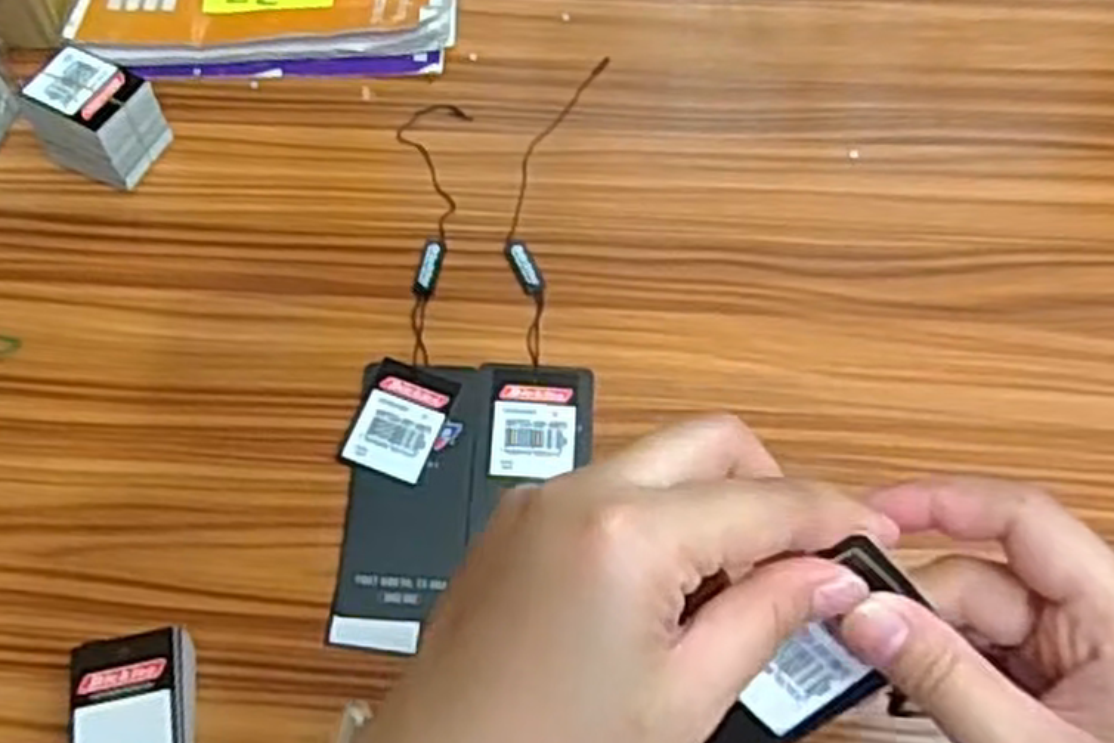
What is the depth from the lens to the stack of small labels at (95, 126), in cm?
53.6
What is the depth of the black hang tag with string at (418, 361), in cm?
48.3
